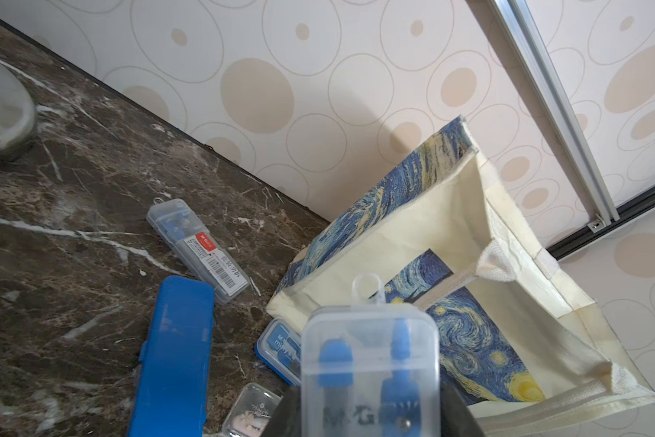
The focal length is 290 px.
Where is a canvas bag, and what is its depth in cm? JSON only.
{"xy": [540, 369], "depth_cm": 31.9}
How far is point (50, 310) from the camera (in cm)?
22.4
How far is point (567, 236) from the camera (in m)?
0.775
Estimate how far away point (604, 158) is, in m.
0.605
